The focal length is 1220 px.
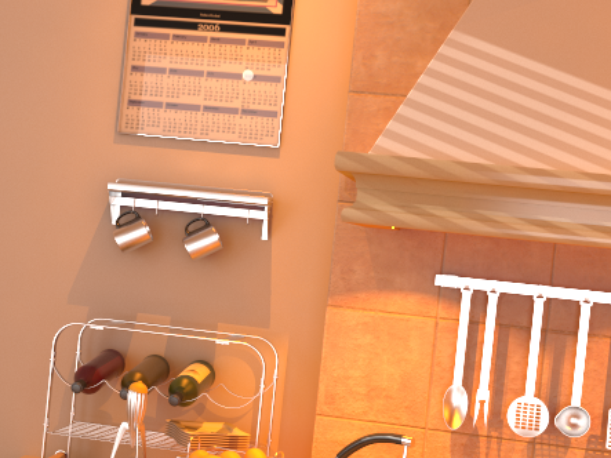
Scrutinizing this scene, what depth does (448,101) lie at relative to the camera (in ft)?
7.87

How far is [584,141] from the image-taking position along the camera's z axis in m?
2.33

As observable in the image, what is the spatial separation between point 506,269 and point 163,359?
0.86 metres

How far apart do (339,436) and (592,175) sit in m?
0.94

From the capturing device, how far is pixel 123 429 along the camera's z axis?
2.62 metres

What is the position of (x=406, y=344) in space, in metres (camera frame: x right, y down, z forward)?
(0.23, 0.27, 2.83)

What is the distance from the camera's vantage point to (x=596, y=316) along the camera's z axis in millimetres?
2782

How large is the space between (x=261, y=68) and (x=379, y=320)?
0.70m

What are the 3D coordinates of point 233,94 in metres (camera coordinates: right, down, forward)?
(-0.18, -0.33, 3.04)

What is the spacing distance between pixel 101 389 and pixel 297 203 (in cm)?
69

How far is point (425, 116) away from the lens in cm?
238

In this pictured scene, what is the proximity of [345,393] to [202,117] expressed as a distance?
2.55 feet

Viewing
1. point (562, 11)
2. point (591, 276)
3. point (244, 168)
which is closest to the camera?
point (562, 11)

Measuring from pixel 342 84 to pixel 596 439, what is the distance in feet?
3.35

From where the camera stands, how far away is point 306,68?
3025mm

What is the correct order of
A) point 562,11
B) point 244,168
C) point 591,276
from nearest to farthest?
point 562,11
point 591,276
point 244,168

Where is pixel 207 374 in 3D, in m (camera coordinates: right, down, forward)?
(-0.24, 0.35, 2.94)

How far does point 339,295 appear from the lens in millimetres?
2856

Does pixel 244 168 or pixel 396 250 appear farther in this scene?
pixel 244 168

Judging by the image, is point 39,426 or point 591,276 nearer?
point 591,276

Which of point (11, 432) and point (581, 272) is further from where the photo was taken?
point (11, 432)

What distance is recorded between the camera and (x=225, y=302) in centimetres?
304

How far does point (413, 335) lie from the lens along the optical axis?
112 inches
